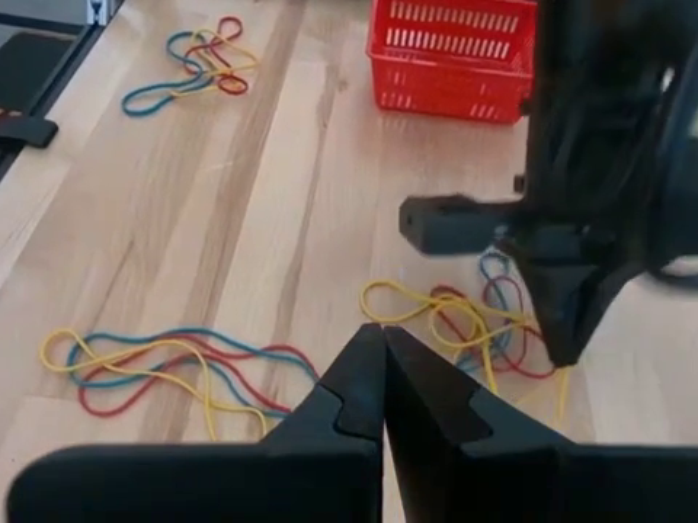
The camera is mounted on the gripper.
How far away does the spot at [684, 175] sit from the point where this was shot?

Approx. 17.1cm.

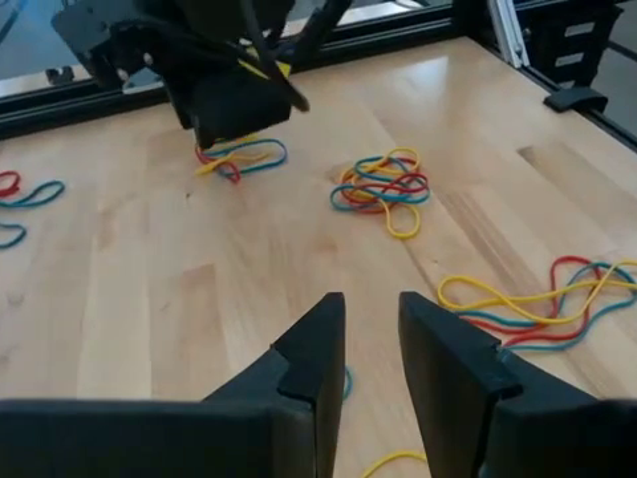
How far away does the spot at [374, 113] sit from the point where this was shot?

Approx. 45.4cm.

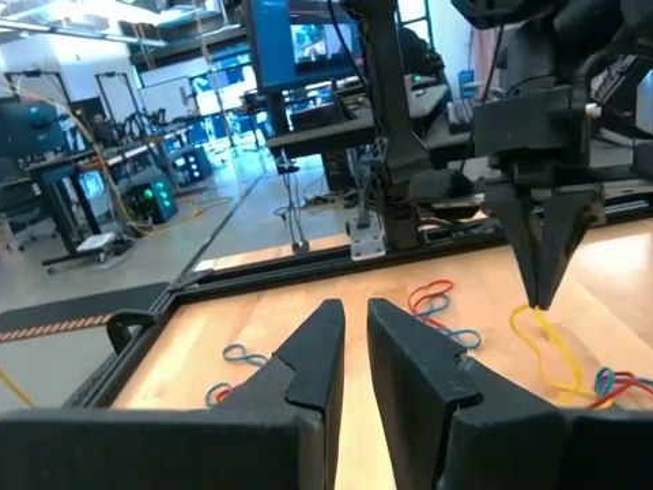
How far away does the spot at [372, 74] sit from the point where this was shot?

Approx. 55.8cm.

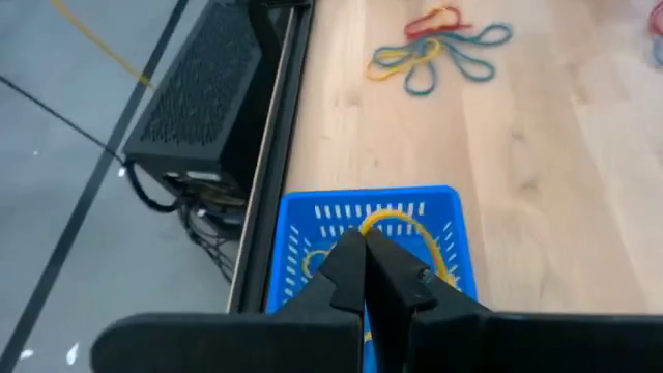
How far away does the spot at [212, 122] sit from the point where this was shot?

Approx. 71.6cm.

